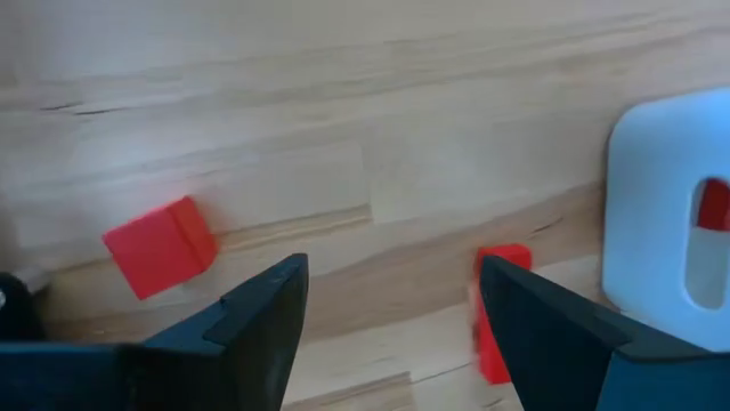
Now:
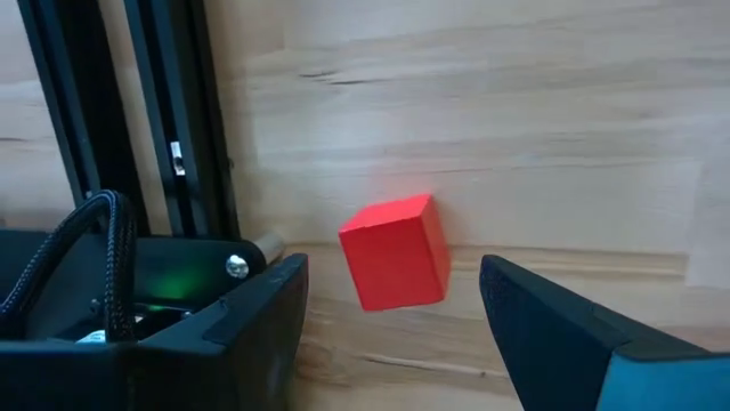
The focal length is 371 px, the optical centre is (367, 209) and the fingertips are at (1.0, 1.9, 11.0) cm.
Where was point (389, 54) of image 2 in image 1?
[126, 87]
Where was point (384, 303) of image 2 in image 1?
[158, 288]
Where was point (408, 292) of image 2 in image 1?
[176, 272]
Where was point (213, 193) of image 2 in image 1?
out of view
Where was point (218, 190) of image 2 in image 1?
out of view
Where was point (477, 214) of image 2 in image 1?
[229, 204]
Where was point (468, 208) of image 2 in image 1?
[221, 201]
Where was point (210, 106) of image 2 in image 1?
out of view
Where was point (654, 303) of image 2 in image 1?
[361, 241]
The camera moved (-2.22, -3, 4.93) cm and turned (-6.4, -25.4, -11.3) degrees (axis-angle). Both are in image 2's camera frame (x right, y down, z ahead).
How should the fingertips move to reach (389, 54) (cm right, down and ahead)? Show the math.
Match in image 1: (126, 87)
Lens distortion: small
Corrected for the turn = (126, 87) rotated by (6.4, 25.4, 11.3) degrees = (339, 35)
Disparity in x = 339 - 389 = -50 px
Pixels from centre = 339 - 367 = -28 px
Depth = (focal length * move right - pixels from centre * move ahead) / disparity = (371 * (-2.22) - (-28) * 4.93) / (-50) = (-823.62 - (-138.04)) / (-50) = -685.58 / (-50) = 13.7 cm
Right of the camera = (x - centre x) * depth / focal length = (389 - 367) * 13.7 / 371 = 0.8 cm
Down from the camera = (y - centre y) * depth / focal length = (54 - 209) * 13.7 / 371 = -5.7 cm
From the fingertips = (right, down, depth) - fingertips = (0.8, -5.7, 13.7) - (1.0, 1.9, 11.0) = (-0.2, -7.6, 2.7) cm
Between the fingers? no
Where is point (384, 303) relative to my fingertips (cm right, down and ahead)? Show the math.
Match in image 1: (158, 288)
Lens distortion: small
Corrected for the turn = (158, 288) rotated by (6.4, 25.4, 11.3) degrees = (336, 216)
Disparity in y = 216 - 303 = -87 px
Pixels from centre = 216 - 209 = 7 px
Depth = (focal length * move down - pixels from centre * move ahead) / disparity = (371 * (-3) - 7 * 4.93) / (-87) = (-1113 - 34.51) / (-87) = -1147.51 / (-87) = 13.2 cm
Right of the camera = (x - centre x) * depth / focal length = (384 - 367) * 13.2 / 371 = 0.6 cm
Down from the camera = (y - centre y) * depth / focal length = (303 - 209) * 13.2 / 371 = 3.3 cm
From the fingertips = (right, down, depth) - fingertips = (0.6, 3.3, 13.2) - (1.0, 1.9, 11.0) = (-0.4, 1.4, 2.2) cm
Between the fingers? no
